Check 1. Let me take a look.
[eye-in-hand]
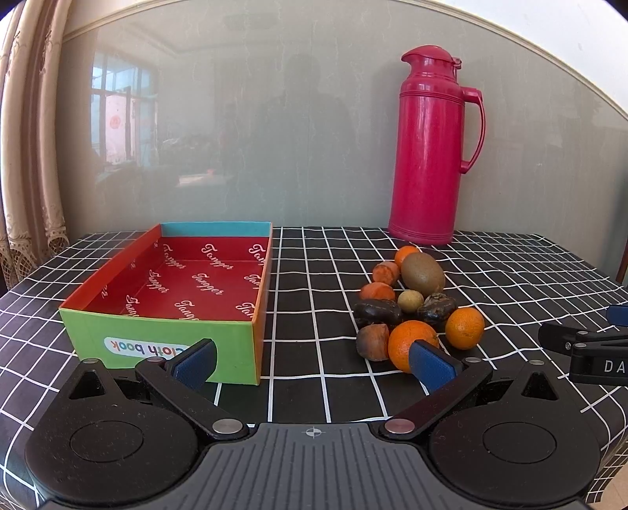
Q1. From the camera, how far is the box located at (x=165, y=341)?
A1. 17.4 cm

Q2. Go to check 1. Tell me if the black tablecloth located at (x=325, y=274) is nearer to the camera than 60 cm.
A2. yes

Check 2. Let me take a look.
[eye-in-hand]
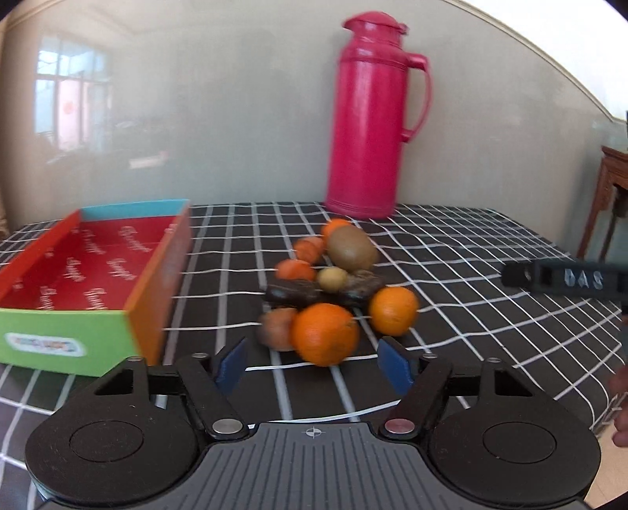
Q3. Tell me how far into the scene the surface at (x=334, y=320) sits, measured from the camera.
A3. 17.9 cm

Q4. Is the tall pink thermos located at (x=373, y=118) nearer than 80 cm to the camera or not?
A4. yes

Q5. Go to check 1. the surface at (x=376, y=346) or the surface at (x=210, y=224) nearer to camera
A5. the surface at (x=376, y=346)

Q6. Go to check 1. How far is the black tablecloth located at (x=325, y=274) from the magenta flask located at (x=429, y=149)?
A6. 29.4 cm

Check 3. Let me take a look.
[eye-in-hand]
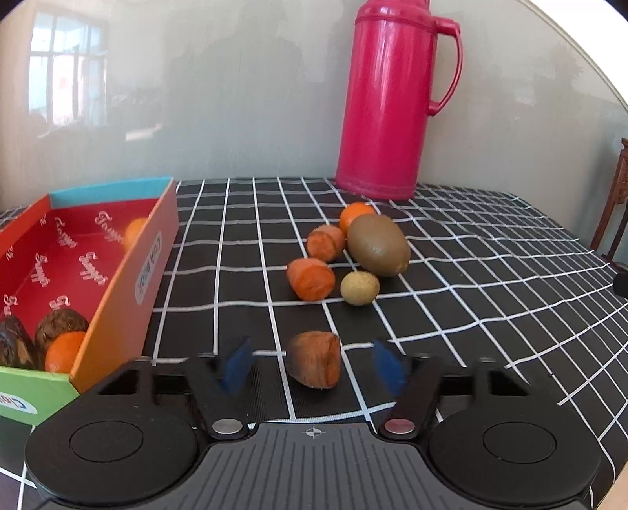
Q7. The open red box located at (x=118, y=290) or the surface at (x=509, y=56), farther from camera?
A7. the surface at (x=509, y=56)

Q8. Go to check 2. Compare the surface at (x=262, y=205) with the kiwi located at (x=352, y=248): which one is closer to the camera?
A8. the kiwi located at (x=352, y=248)

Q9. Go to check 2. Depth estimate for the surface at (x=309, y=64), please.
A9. 45.4 cm

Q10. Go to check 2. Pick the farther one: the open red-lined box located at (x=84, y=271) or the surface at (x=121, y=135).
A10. the surface at (x=121, y=135)

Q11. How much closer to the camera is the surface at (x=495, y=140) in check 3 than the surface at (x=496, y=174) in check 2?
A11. 12.1 cm

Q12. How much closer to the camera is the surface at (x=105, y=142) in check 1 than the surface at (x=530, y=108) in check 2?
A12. 8.3 cm

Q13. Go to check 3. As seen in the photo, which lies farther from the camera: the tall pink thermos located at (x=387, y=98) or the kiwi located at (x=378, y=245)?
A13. the tall pink thermos

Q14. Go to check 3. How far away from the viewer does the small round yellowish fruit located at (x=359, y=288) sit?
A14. 19.9 cm

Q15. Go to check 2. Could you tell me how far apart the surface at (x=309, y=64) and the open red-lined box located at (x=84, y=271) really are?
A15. 50.2 cm

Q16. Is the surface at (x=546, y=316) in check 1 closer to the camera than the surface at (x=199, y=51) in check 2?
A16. yes

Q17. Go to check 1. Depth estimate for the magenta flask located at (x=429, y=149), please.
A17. 45.0 cm

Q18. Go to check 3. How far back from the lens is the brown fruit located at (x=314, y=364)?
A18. 13.6 cm

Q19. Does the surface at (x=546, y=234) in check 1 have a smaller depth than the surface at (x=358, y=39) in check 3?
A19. no

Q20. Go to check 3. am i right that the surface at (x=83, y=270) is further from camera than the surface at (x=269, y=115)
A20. no

